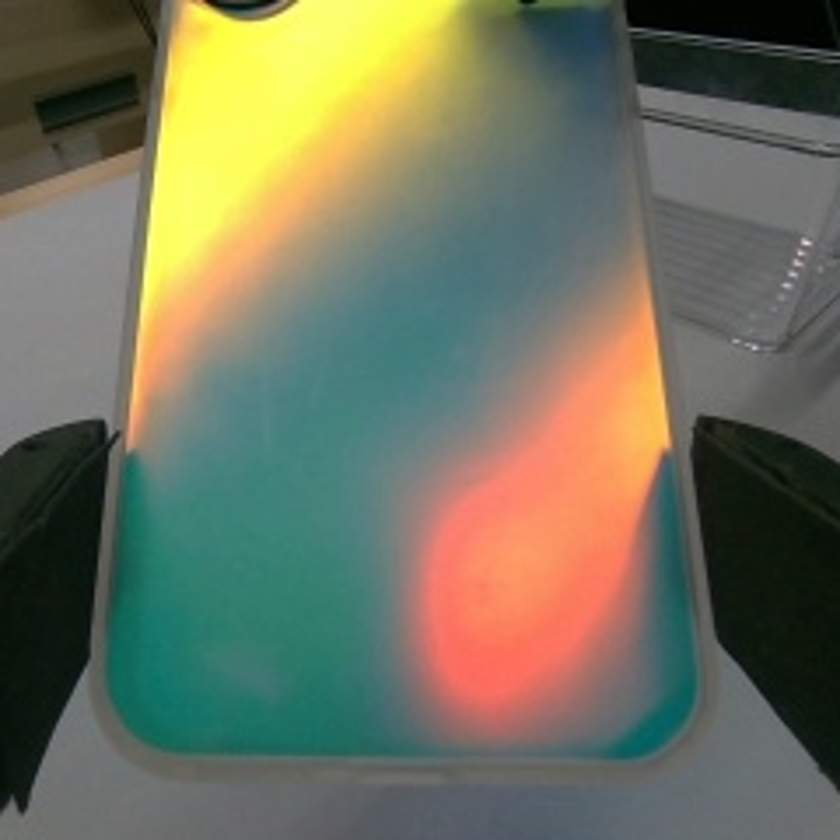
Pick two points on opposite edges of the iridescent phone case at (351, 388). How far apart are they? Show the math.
True size ~ 6.4 cm
Edge pixels: (127, 388), (666, 388)
Size in the image = 666 - 127 = 539 px
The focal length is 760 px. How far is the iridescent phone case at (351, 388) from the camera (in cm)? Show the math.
Distance from the camera = focal length * true size / size in the image = 760 * 6.4 / 539 = 9.0 cm
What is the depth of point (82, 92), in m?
1.431
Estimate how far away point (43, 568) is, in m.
0.073
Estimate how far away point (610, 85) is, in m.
0.101
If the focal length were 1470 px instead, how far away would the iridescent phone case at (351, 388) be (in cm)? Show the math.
Distance from the camera = focal length * true size / size in the image = 1470 * 6.4 / 539 = 17.5 cm
